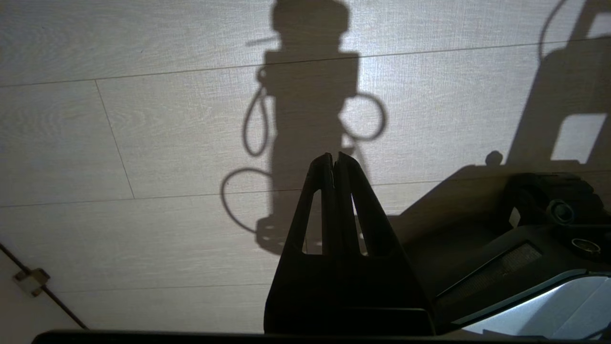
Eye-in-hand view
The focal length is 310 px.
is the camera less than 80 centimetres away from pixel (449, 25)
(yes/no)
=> yes
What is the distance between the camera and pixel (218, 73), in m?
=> Around 0.441 metres.
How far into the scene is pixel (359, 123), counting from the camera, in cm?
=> Depth: 46.5 centimetres.
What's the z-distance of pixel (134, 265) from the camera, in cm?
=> Looks like 59.1 centimetres.
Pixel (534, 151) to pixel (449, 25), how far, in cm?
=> Roughly 23.7 centimetres in a straight line.
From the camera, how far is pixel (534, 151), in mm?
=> It's about 474 millimetres away.
